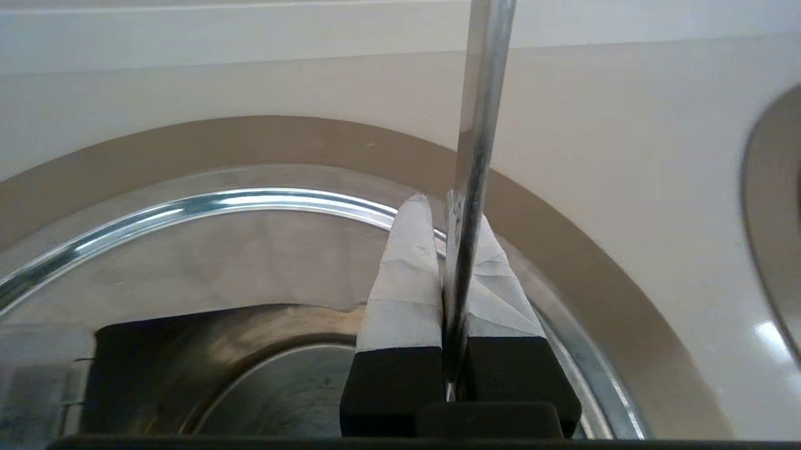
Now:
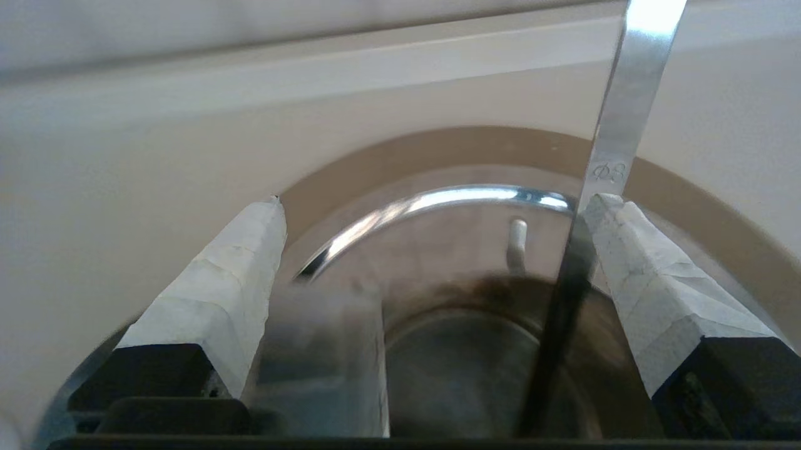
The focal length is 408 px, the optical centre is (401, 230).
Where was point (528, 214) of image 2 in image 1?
[333, 227]
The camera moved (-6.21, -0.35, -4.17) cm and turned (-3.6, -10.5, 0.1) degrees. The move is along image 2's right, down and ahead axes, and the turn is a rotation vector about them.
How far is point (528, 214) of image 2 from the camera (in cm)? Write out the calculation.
Same point in image 1: (333, 227)
Lens distortion: small
Corrected for the turn = (333, 227) rotated by (3.6, 10.5, -0.1) degrees = (408, 202)
Parallax in x = 408 − 528 = -120 px
Pixels from centre = 408 − 401 = 7 px
Depth = (focal length × move right − pixels from centre × move ahead) / parallax = (408 × (-6.21) − 7 × (-4.17)) / (-120) = (-2533.68 − (-29.19)) / (-120) = -2504.49 / (-120) = 20.9 cm
